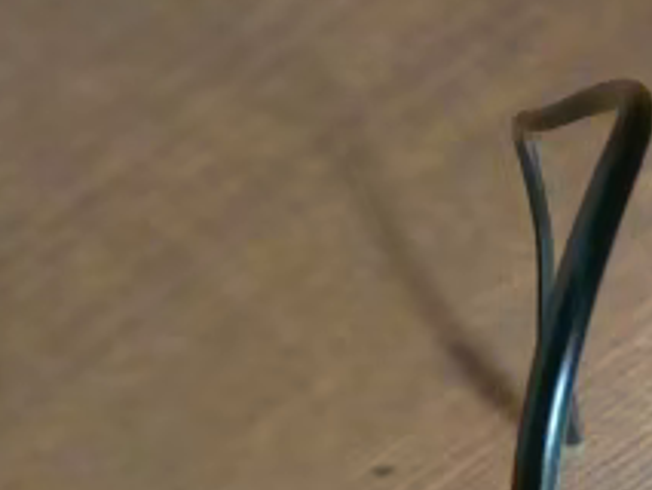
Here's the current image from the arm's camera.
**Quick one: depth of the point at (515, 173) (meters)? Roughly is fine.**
In this image, the depth of the point at (515, 173) is roughly 0.26 meters.

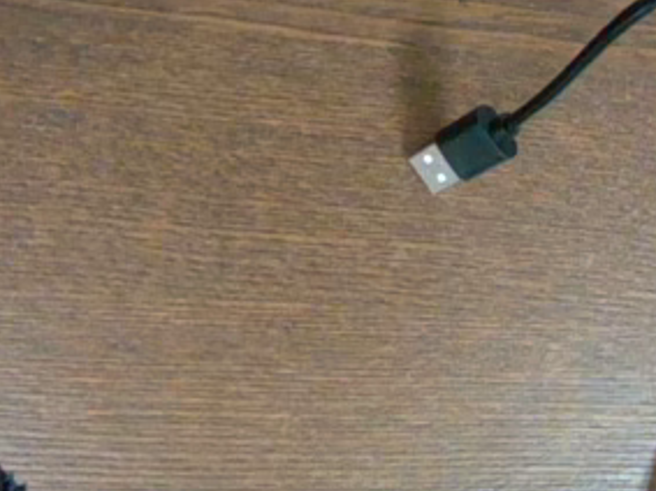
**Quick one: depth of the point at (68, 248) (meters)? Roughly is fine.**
In this image, the depth of the point at (68, 248) is roughly 0.20 meters.

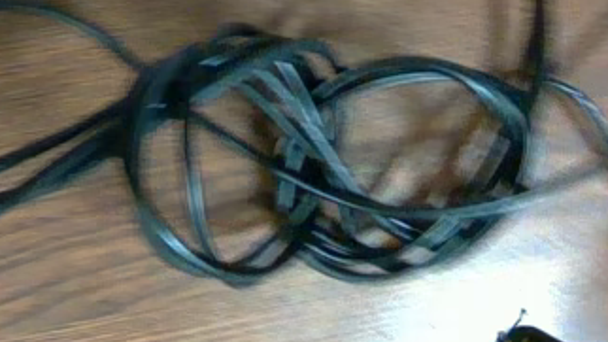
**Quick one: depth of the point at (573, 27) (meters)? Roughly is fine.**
In this image, the depth of the point at (573, 27) is roughly 0.23 meters.

